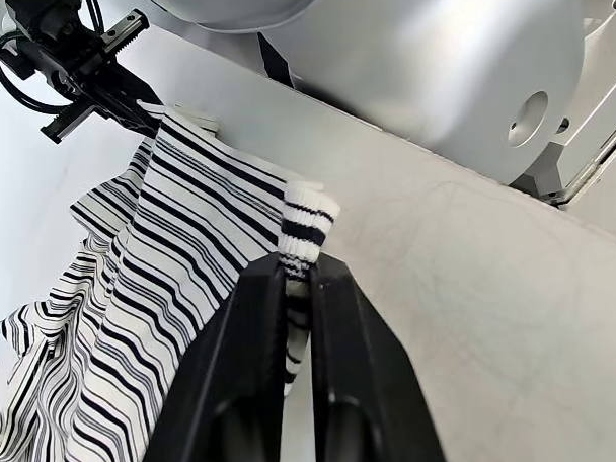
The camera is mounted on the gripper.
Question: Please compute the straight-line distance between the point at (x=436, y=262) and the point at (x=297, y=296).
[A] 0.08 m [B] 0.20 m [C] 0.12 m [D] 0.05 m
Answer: D

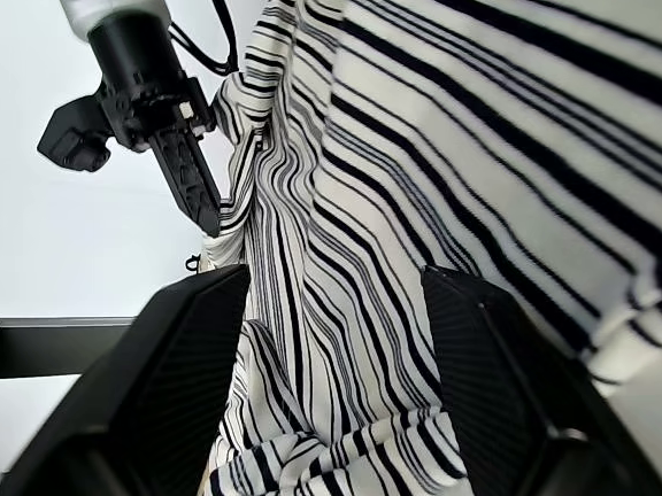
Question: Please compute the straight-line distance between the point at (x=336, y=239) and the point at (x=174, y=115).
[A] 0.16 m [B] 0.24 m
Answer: A

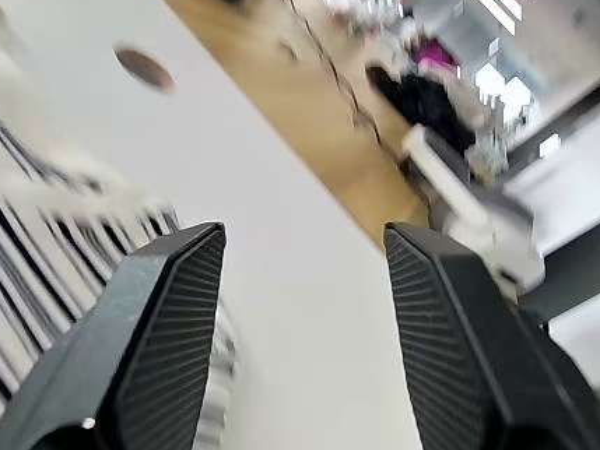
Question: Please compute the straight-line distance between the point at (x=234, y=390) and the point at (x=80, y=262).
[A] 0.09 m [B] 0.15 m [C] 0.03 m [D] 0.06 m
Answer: A

